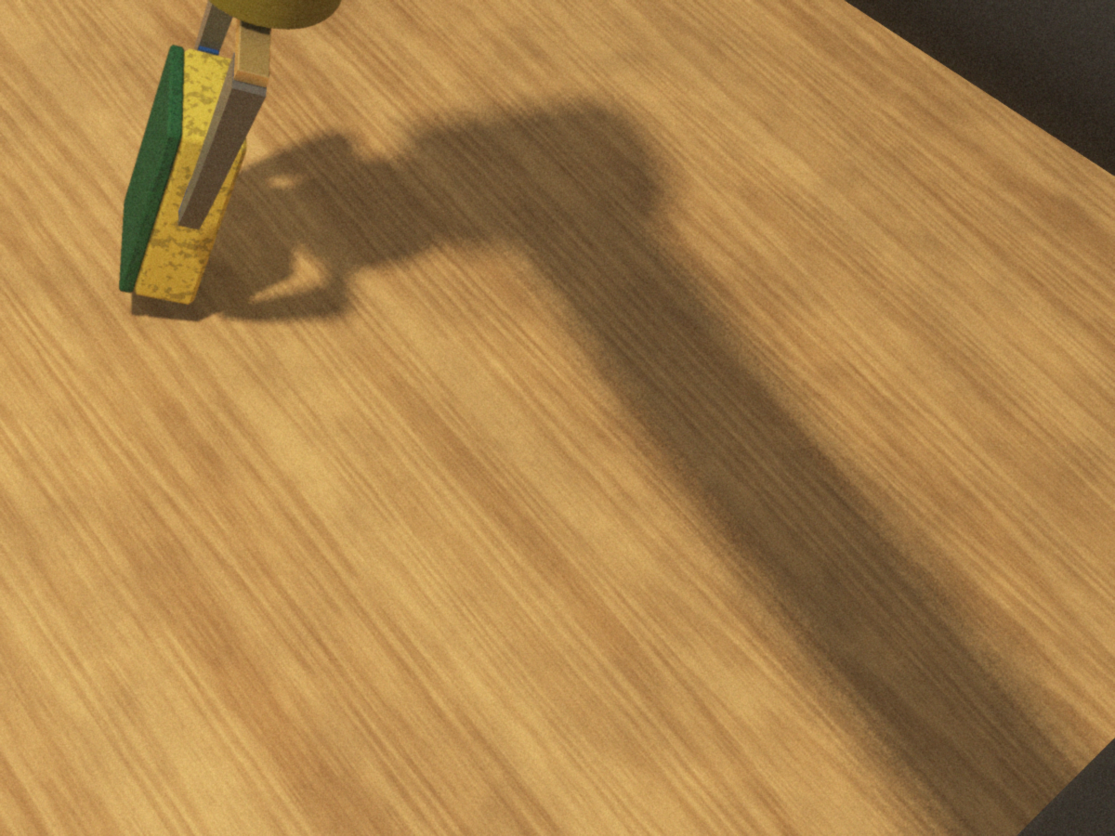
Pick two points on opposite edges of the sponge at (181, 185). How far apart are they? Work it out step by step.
Actual span ≈ 10.8 cm
Edges: (149, 296), (220, 57)
Span in the image = √((220 − 149)² + (296 − 57)²) = 249 px
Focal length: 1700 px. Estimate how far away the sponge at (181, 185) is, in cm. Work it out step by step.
Distance from the camera = focal length × actual span ÷ span in the image = 1700 × 10.8 ÷ 249 = 73.7 cm
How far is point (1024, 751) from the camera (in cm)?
70.4
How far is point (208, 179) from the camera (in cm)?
66.1
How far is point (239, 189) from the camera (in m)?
0.828
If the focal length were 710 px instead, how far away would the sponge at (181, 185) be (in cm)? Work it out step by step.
Distance from the camera = focal length × actual span ÷ span in the image = 710 × 10.8 ÷ 249 = 30.8 cm
